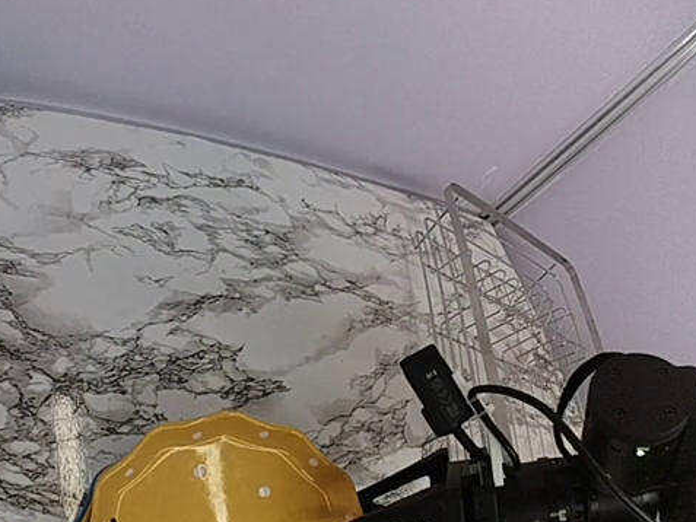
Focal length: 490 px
For pixel column 44, row 147 versus pixel column 540, row 267, the deeper object is pixel column 540, row 267.
Comparing pixel column 167, row 159 with pixel column 406, row 91, the object at greater depth is pixel column 406, row 91.
Pixel column 429, row 136 has a depth from the camera of 73.6 cm.
Seen from the camera, pixel column 187, row 31 lies at a depth of 47.1 cm.
